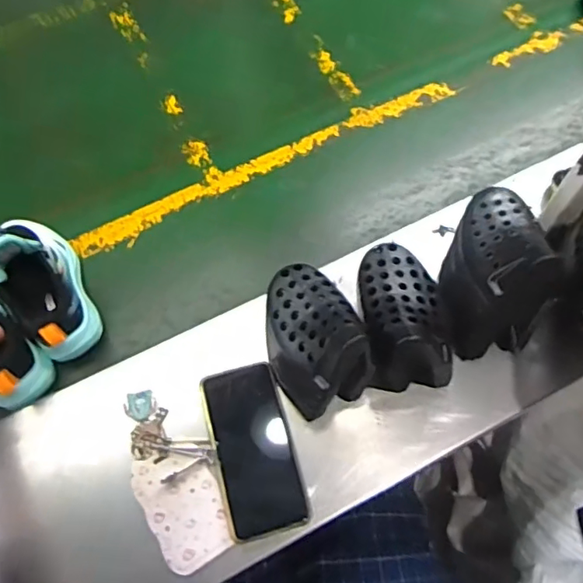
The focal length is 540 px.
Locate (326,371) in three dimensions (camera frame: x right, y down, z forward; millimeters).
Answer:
(30, 70, 463)

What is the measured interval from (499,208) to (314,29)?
467 mm

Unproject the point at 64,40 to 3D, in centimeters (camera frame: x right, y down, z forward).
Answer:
(-33.7, -37.4, 79.6)

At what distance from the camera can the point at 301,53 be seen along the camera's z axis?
0.79 m

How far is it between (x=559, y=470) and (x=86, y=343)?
600 mm

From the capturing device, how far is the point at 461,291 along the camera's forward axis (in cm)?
51.5

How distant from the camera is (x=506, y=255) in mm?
485

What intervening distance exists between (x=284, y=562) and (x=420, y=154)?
0.52 meters

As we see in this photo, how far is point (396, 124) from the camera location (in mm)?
718

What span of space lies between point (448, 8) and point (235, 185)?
0.45 m

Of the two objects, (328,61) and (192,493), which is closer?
(192,493)

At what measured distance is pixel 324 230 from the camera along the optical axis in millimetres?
657

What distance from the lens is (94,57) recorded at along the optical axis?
78.1 centimetres

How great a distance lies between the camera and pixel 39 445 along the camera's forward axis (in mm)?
539

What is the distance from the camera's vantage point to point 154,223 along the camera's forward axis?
66.4 cm

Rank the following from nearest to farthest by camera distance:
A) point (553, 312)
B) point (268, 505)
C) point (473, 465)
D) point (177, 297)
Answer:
1. point (268, 505)
2. point (553, 312)
3. point (177, 297)
4. point (473, 465)

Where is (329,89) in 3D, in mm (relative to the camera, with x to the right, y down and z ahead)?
(53, -285, 755)

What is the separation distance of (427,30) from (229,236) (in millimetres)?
447

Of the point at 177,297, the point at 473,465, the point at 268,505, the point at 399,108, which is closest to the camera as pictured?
the point at 268,505

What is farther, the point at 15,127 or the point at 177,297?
the point at 15,127

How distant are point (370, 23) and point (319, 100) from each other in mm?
170

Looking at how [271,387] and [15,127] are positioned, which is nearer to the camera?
[271,387]

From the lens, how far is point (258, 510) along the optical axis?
492 mm
